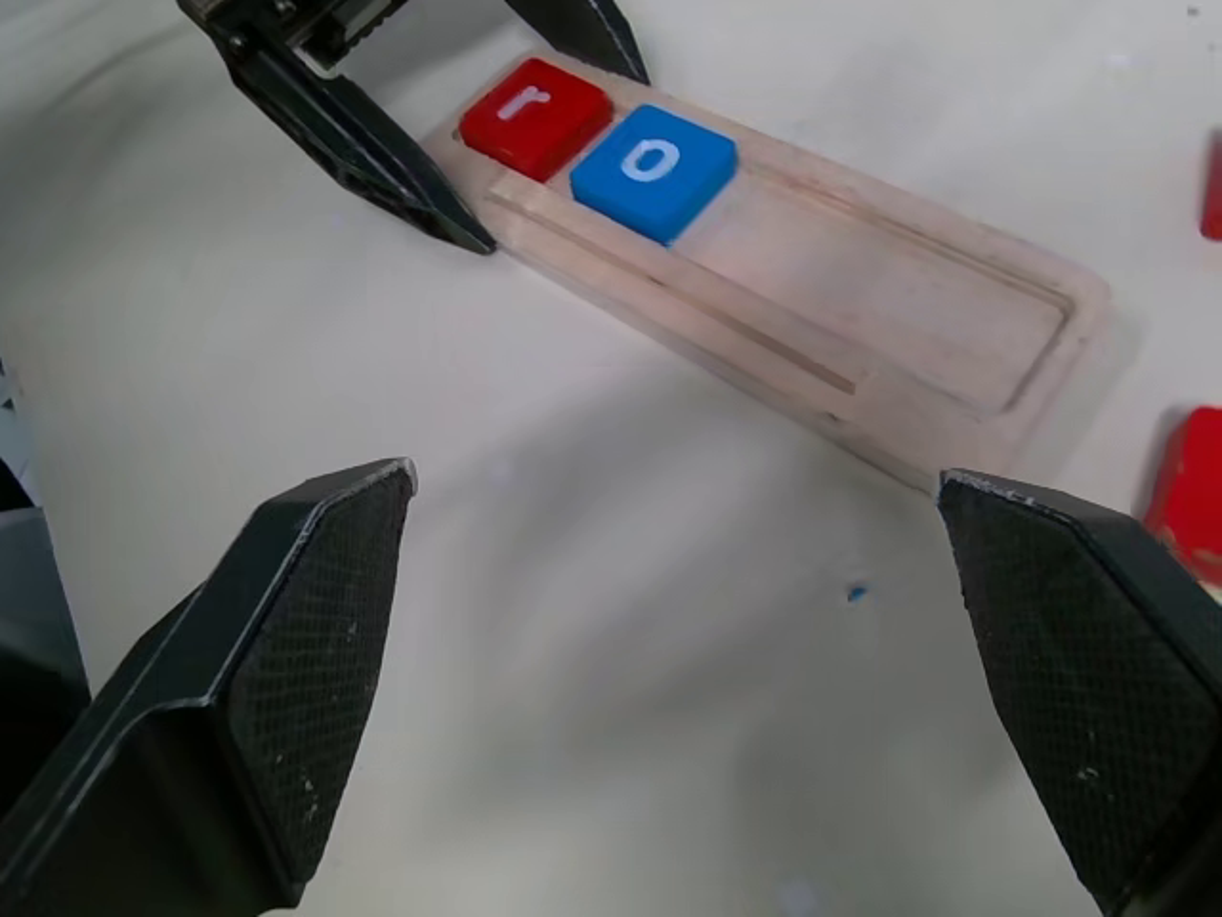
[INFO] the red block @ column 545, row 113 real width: 1.3 inches
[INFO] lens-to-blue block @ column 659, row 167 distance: 7.5 inches
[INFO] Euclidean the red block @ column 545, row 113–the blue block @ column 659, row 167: 1.6 inches
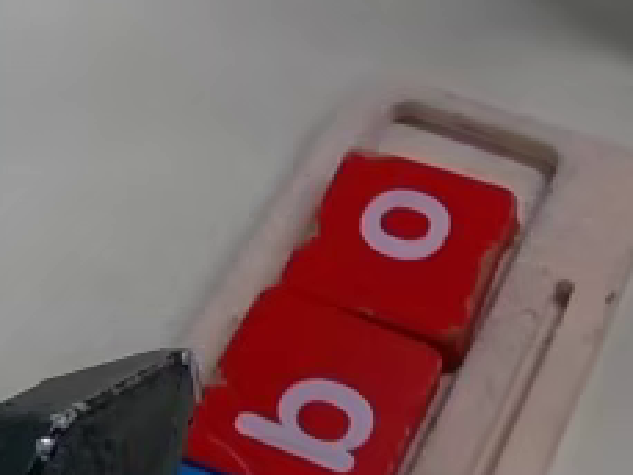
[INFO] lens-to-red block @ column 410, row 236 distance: 7.1 inches
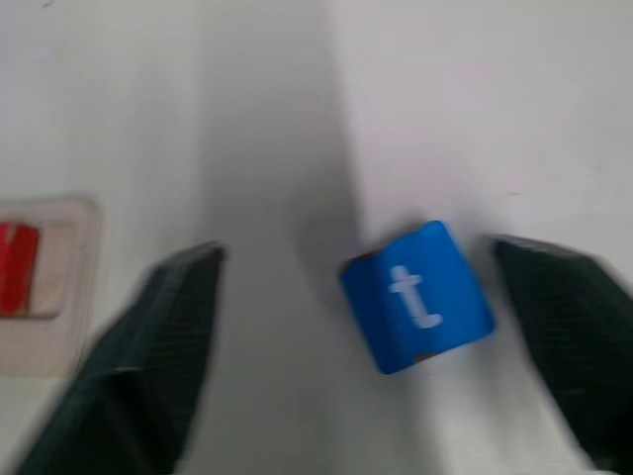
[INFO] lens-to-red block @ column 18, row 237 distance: 5.3 inches
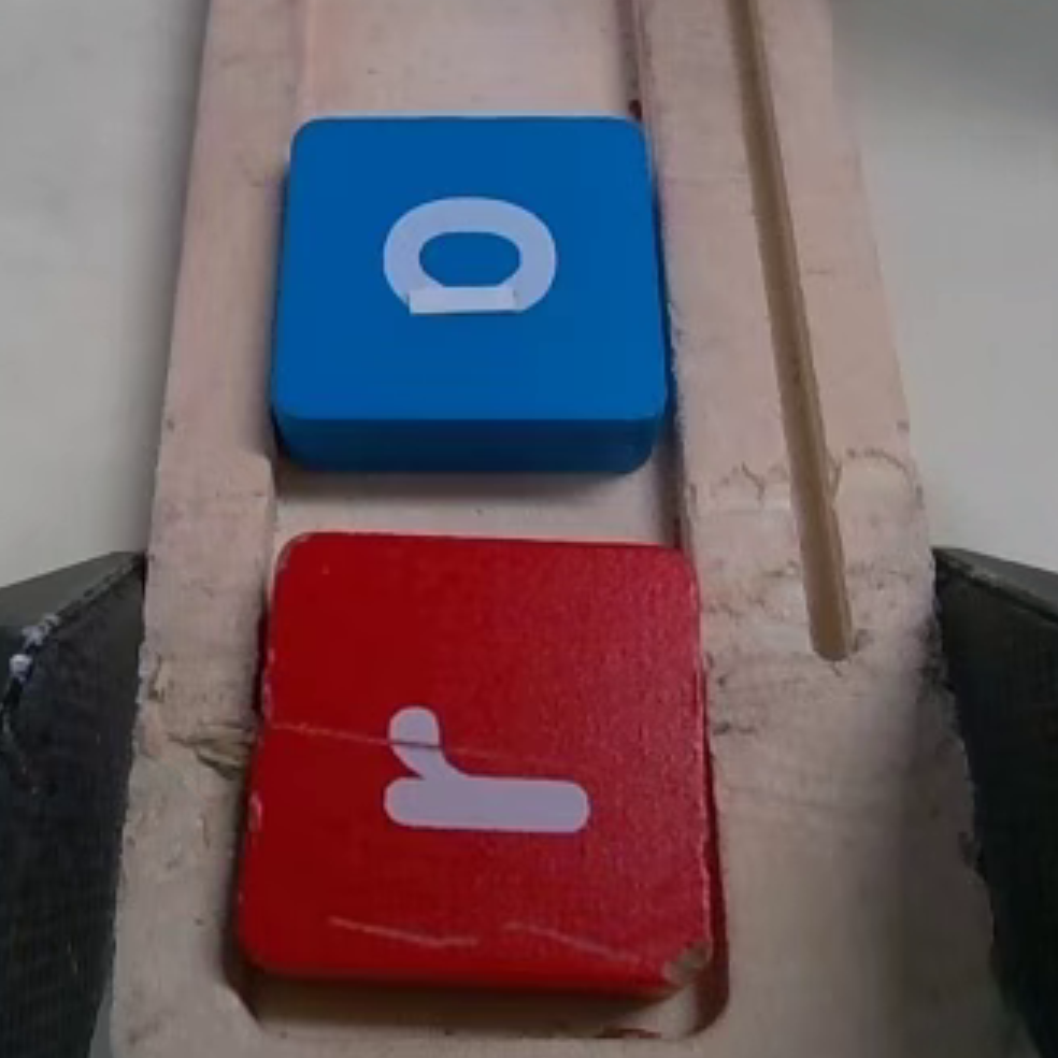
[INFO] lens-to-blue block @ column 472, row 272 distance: 4.1 inches
